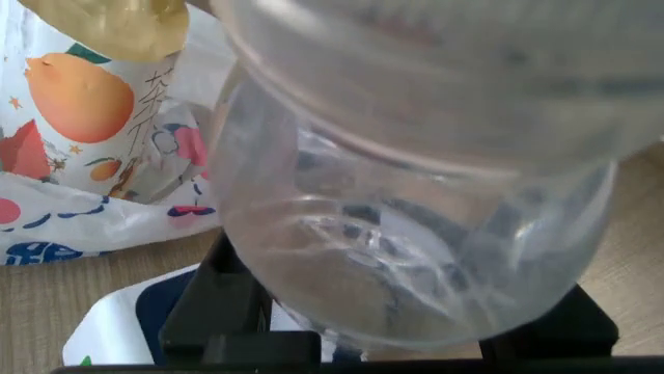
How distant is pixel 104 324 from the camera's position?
5.24 inches

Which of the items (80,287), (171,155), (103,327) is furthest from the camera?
(171,155)

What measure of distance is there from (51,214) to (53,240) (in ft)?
0.063

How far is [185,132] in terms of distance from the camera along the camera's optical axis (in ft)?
1.009

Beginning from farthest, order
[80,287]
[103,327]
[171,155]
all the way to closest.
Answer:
[171,155] > [80,287] > [103,327]

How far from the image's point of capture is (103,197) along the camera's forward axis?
15.7 cm

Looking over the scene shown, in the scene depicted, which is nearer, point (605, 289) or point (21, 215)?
point (21, 215)

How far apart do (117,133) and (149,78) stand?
0.034m

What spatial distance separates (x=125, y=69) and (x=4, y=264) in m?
0.111

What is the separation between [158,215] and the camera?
0.568ft

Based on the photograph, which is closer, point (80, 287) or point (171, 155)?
point (80, 287)

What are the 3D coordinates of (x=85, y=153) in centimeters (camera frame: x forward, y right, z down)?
(16.4, -12.1, -1.5)

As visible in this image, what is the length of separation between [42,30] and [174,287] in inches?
4.68

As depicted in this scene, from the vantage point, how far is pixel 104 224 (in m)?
0.161

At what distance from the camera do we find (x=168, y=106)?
0.312 meters

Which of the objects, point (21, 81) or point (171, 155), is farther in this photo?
point (171, 155)

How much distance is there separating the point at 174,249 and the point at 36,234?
0.281 feet

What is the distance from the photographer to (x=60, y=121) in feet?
0.500

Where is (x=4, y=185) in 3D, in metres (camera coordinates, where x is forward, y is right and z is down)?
(0.133, -0.130, 0.001)

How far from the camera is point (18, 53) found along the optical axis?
0.141 metres

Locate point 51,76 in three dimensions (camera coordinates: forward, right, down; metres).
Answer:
(0.142, -0.119, -0.046)

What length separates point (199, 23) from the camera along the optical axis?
30.4 centimetres

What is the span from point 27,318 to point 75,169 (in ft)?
0.243
